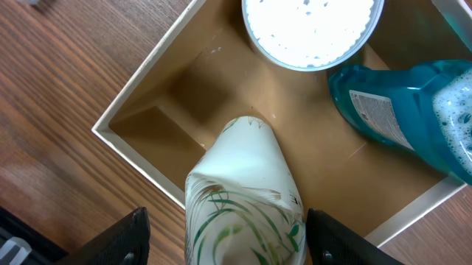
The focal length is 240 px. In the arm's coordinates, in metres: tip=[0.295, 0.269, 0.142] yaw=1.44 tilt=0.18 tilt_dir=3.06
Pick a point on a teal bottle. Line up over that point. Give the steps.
Teal bottle: at (407, 107)
Spot straight below the gripper: (235, 129)
Offset right in the picture ~ 0.086 m
Offset up in the picture ~ 0.041 m
Picture right, in the arm's axes = (cos(yaw), sin(yaw)) = (cos(1.44), sin(1.44)) = (0.130, 0.991)
Picture up, in the arm's axes = (-sin(yaw), cos(yaw)) = (-0.991, 0.130)
Move = offset right * picture right + offset up * picture up = 0.086 * (0.130, 0.991) + 0.041 * (-0.991, 0.130) = (-0.029, 0.091) m
Goal = tip + move = (0.295, 0.269) + (-0.029, 0.091) = (0.266, 0.360) m
Length of the move = sqrt((-0.029)**2 + 0.091**2) = 0.096 m
Lined up before moving (within 0.02 m)? 0.096 >= 0.02, so no
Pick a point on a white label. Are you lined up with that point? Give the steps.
White label: at (372, 105)
Spot straight below the gripper: (235, 129)
Offset right in the picture ~ 0.090 m
Offset up in the picture ~ 0.036 m
Picture right, in the arm's axes = (cos(yaw), sin(yaw)) = (cos(1.44), sin(1.44)) = (0.130, 0.991)
Picture up, in the arm's axes = (-sin(yaw), cos(yaw)) = (-0.991, 0.130)
Move = offset right * picture right + offset up * picture up = 0.090 * (0.130, 0.991) + 0.036 * (-0.991, 0.130) = (-0.024, 0.094) m
Goal = tip + move = (0.295, 0.269) + (-0.024, 0.094) = (0.271, 0.363) m
Length of the move = sqrt((-0.024)**2 + 0.094**2) = 0.097 m
Lined up (within 0.02 m)? 0.097 >= 0.02, so no
